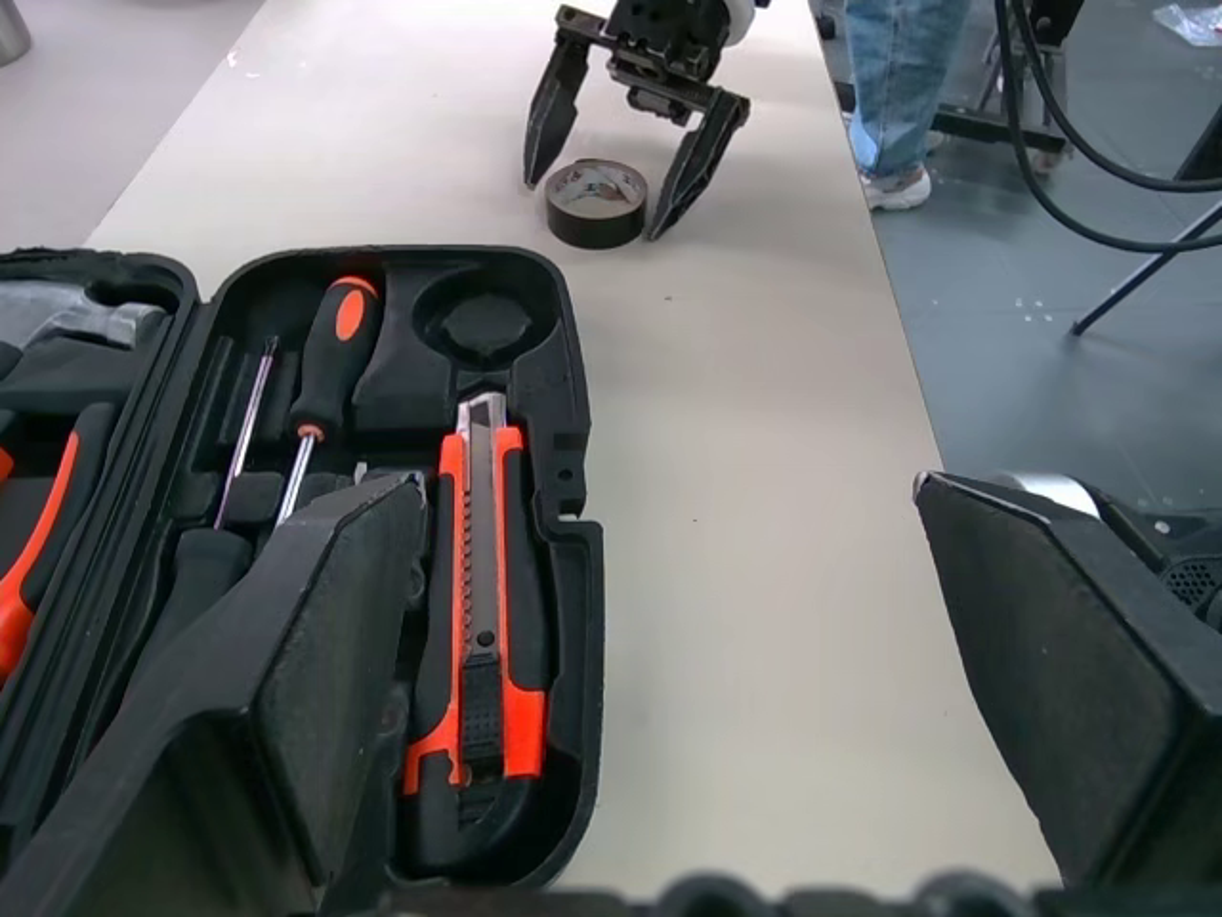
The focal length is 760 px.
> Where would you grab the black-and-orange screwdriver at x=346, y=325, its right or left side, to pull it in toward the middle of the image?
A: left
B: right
B
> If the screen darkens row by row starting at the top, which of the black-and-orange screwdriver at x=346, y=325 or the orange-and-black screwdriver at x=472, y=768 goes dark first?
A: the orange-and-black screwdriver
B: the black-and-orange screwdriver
B
